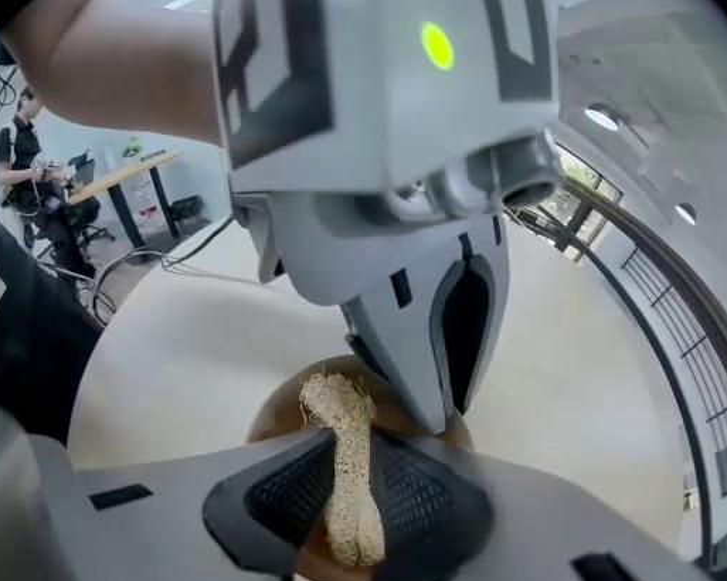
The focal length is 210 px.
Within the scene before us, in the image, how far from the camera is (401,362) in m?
0.09

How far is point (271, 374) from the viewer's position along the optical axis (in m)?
0.17

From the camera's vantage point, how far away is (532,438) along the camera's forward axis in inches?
5.58

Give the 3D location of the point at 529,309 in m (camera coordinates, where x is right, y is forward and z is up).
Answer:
(0.245, 0.272, -0.021)

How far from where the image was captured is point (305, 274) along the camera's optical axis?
0.217 ft

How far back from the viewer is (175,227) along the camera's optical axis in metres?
1.43

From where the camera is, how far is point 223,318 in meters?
0.20

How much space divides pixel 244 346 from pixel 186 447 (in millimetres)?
102

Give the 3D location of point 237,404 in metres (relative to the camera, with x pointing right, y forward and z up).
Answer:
(-0.103, 0.142, -0.091)

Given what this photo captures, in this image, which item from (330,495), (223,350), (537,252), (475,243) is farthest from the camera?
(537,252)

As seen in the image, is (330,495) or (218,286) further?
(218,286)

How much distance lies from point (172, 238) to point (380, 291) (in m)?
2.16

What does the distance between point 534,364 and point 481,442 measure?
0.417 ft

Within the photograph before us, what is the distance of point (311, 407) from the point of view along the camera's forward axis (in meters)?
0.09

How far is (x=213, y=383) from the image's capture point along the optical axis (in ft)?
0.49

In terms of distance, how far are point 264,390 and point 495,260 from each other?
0.628ft

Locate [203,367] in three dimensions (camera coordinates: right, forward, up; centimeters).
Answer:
(-14.8, 15.9, -6.7)

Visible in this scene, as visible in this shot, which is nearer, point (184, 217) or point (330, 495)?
point (330, 495)

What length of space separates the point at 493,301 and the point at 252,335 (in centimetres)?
20.4

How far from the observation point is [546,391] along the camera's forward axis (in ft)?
0.59

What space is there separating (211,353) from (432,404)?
0.642 ft

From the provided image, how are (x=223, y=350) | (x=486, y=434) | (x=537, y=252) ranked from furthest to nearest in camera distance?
(x=537, y=252)
(x=223, y=350)
(x=486, y=434)

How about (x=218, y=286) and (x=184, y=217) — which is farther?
(x=184, y=217)
